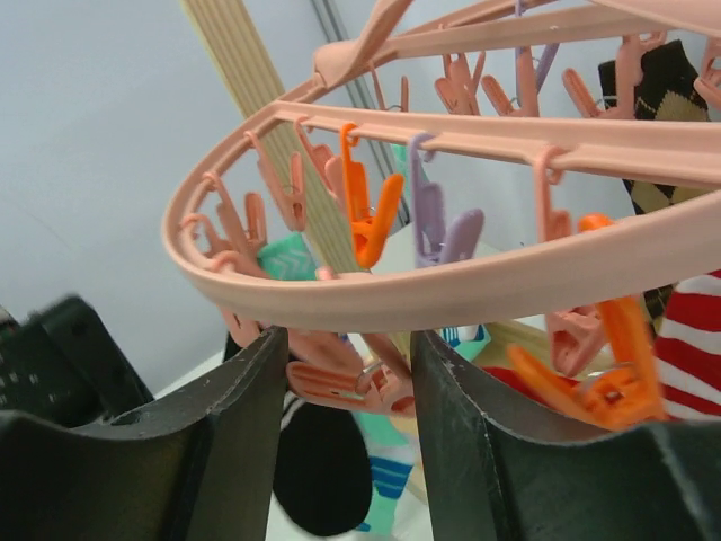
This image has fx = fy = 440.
farthest of the surface at x=585, y=191 and the surface at x=62, y=378: the surface at x=585, y=191
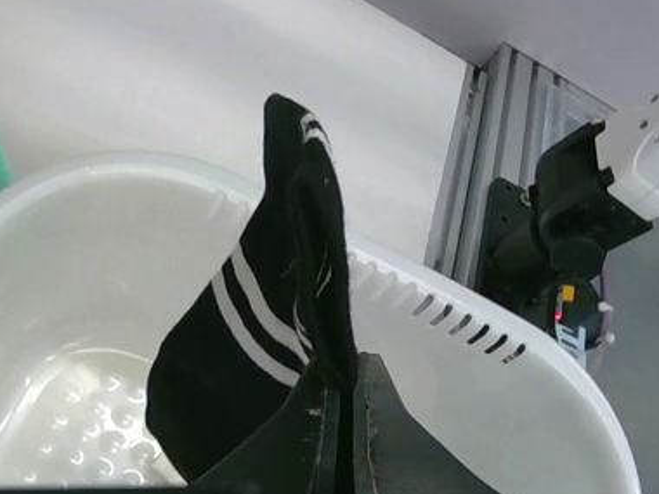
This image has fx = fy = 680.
farthest of the surface at x=165, y=134 and the surface at x=169, y=214: the surface at x=165, y=134
